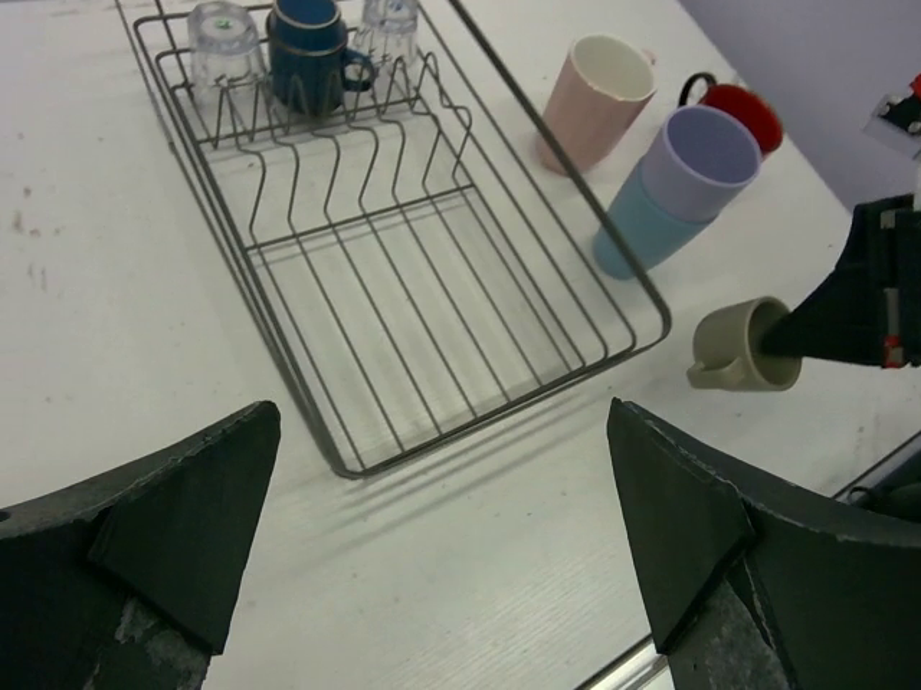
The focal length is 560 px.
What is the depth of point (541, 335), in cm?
48.1
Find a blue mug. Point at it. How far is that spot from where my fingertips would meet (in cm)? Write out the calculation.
Where the fingertips would meet: pixel (438, 442), depth ≈ 14.8 cm
Blue mug: pixel (311, 82), depth ≈ 45.5 cm
Forward = object depth − fingertip depth = 45.5 − 14.8 = 30.7 cm
Right of the fingertips ≈ -12.1 cm
Down from the fingertips ≈ -24.3 cm
Total distance = √(forward² + right² + down²) = √(30.7² + (-12.1)² + (-24.3)²) = 41.0 cm
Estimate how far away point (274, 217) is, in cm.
46.3
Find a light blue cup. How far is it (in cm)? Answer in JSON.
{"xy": [654, 233], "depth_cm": 45.4}
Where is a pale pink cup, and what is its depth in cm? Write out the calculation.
Pixel: (573, 114)
Edges: (556, 83), (632, 121)
Size in the image = √((632 − 556)² + (121 − 83)²) = 85 px
True size ≈ 7.5 cm
Depth = focal length × true size / size in the image = 560 × 7.5 / 85 = 49.4 cm
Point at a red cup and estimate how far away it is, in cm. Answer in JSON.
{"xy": [737, 101], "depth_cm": 57.0}
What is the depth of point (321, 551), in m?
0.370
